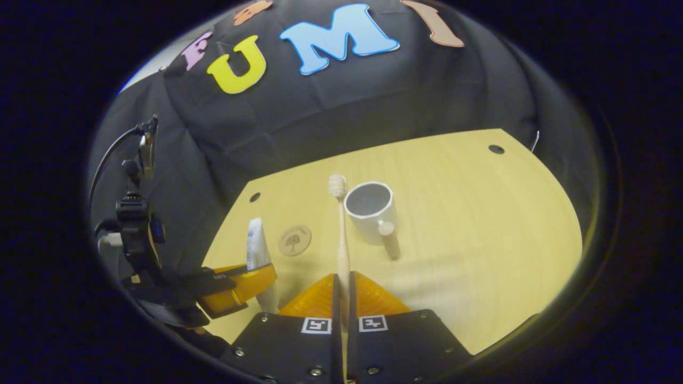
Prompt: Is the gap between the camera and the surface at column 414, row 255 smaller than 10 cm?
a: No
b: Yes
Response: a

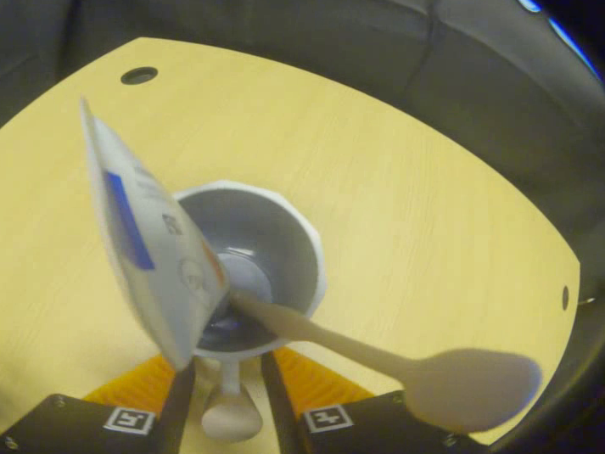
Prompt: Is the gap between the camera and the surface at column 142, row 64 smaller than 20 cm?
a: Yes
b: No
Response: b

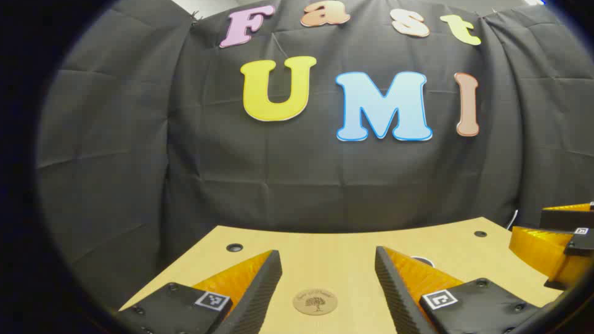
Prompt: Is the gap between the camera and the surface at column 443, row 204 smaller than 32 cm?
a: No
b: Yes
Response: a

